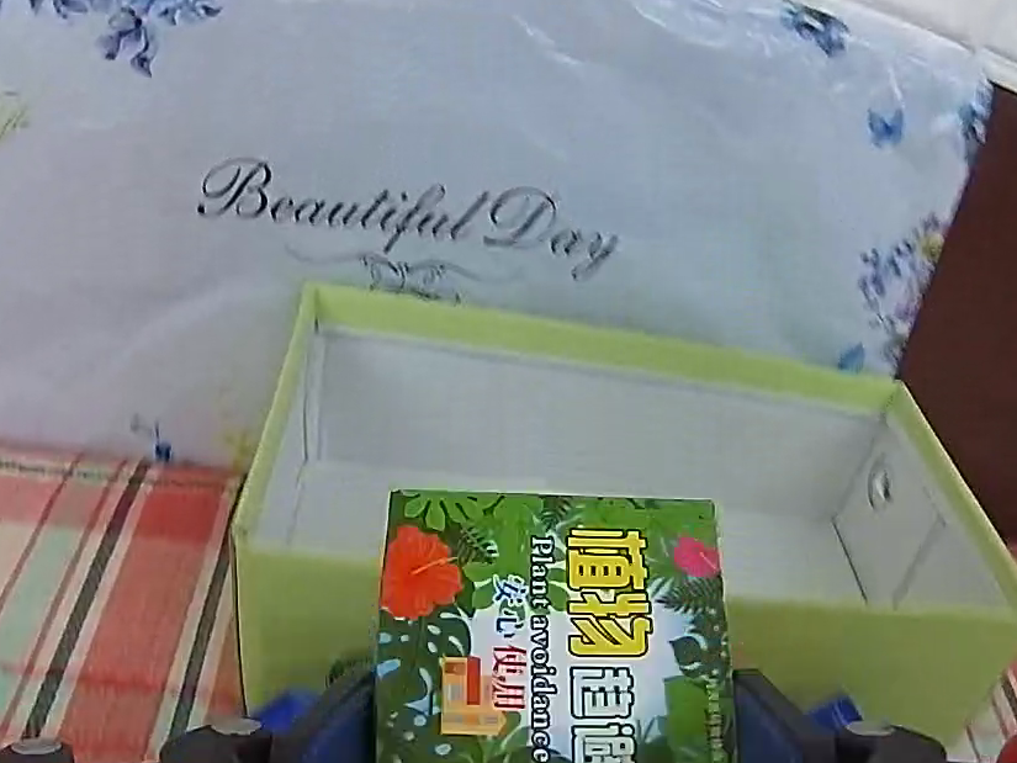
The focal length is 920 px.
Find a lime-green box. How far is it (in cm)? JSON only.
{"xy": [870, 578], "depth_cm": 41.8}
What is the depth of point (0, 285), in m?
0.343
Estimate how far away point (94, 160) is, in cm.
32.0
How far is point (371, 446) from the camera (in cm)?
41.6
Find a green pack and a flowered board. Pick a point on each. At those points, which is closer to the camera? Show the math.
Green pack: pixel (549, 640), depth ≈ 14.1 cm
Flowered board: pixel (144, 111), depth ≈ 31.3 cm
Comparison: 14.1 < 31.3
Answer: green pack
